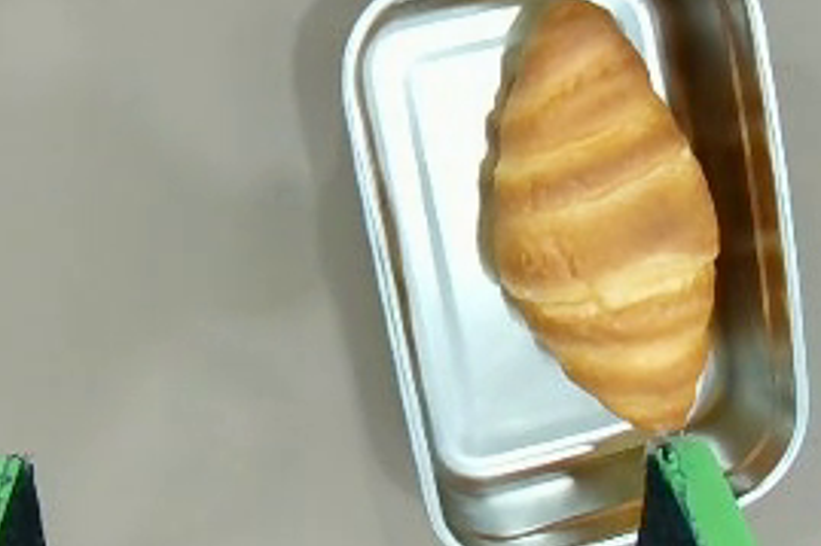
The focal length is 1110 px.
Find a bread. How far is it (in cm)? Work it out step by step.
Position in the image: (599, 202)
Edge pixels: (593, 394), (615, 20)
Span in pixels = sqrt((615 - 593)^2 + (394 - 20)^2) = 375 px
Actual span: about 11.9 cm
Distance from the camera = focal length * actual span / span in pixels = 1110 * 11.9 / 375 = 35.2 cm
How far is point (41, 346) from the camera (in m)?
0.36
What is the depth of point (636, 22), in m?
0.36
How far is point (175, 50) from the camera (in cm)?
35.0
